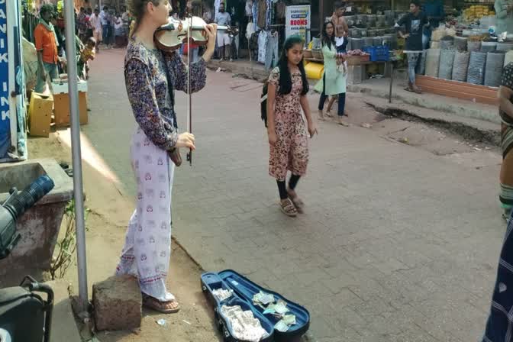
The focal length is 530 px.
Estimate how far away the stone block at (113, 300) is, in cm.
308.4
